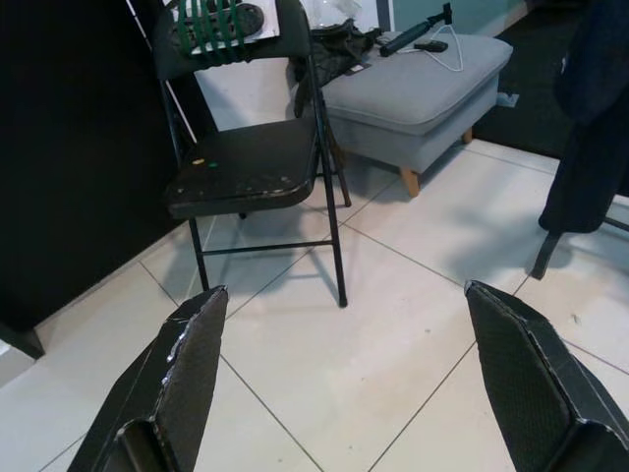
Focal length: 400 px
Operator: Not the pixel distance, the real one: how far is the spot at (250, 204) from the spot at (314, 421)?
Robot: Just about 46.9 cm.
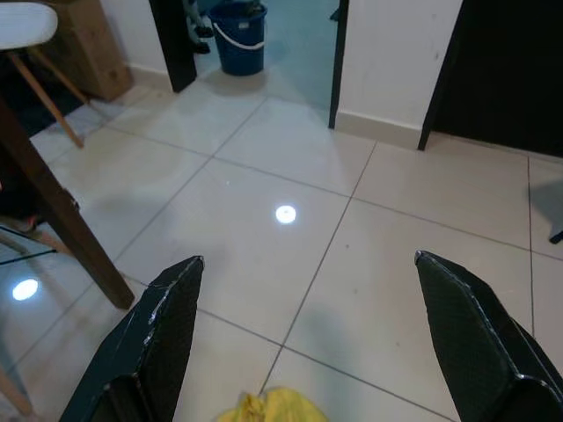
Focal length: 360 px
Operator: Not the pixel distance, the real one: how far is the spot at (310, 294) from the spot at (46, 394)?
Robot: Just about 60.4 cm.
